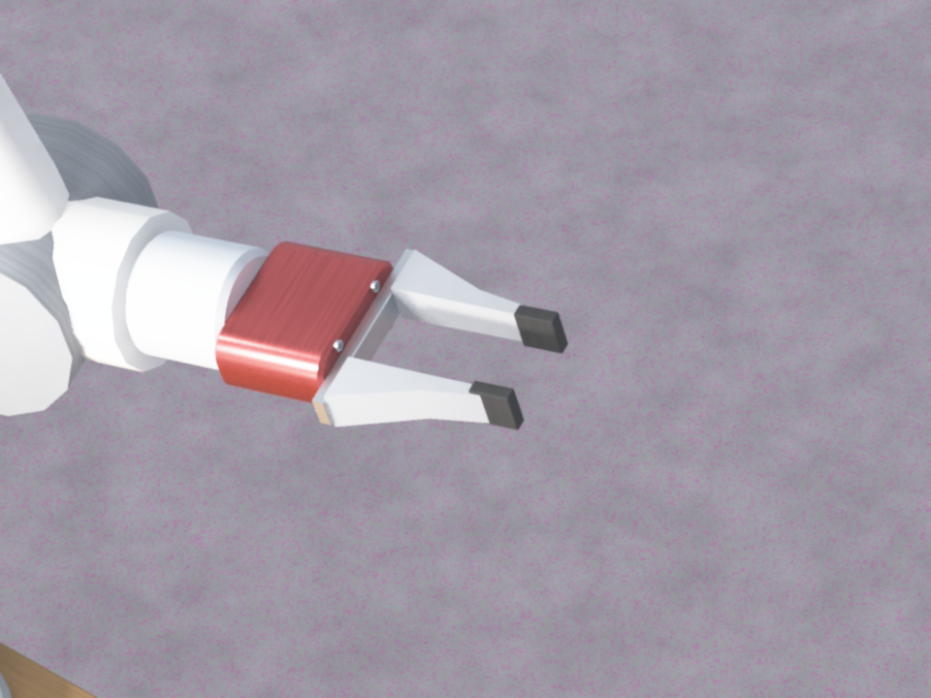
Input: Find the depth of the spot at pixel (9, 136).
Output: 1.64 m
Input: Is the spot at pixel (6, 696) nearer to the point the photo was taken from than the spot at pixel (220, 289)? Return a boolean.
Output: false
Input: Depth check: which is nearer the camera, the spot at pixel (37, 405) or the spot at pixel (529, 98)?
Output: the spot at pixel (37, 405)
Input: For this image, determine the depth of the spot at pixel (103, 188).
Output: 1.70 m
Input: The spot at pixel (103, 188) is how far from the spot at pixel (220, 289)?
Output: 0.09 m
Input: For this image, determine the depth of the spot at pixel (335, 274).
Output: 1.64 m
